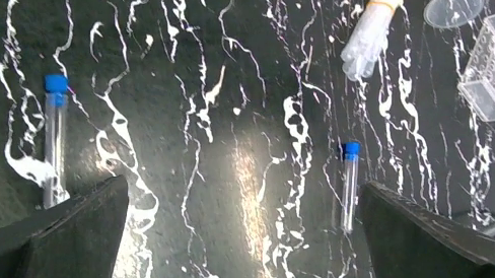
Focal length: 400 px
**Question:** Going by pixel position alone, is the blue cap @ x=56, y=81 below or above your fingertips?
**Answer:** above

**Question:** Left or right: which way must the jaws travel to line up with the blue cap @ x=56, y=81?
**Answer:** left

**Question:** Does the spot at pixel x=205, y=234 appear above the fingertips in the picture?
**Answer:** no

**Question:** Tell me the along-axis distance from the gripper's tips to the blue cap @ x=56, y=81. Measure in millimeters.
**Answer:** 107

